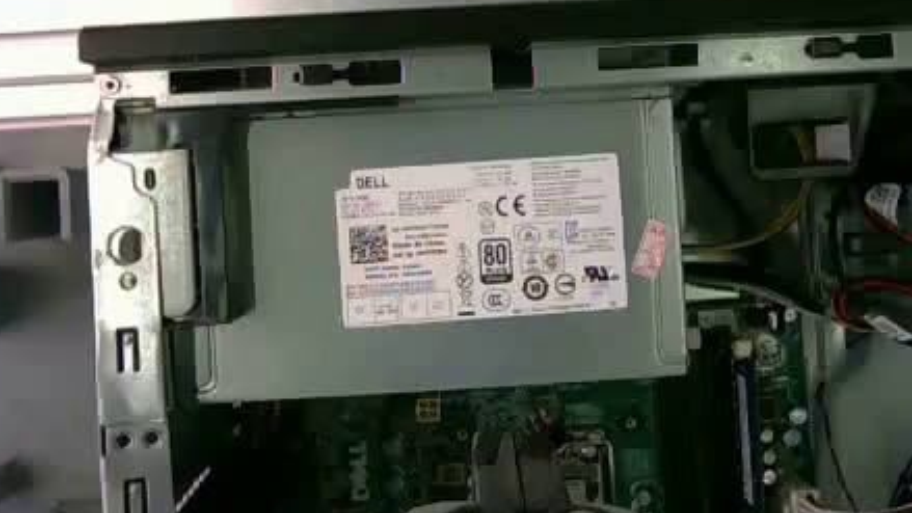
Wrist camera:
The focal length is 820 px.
Let me know whether the power supply exceeds 3.3 centimeters in width. Yes or no?
Yes
So how long's the power supply (cm)? Answer in a sentence.
At its longest, the power supply measures roughly 10.8 centimeters.
What's the range from the camera to the power supply (cm)? Answer in a sentence.
The power supply lies at roughly 22.3 centimeters from the camera.
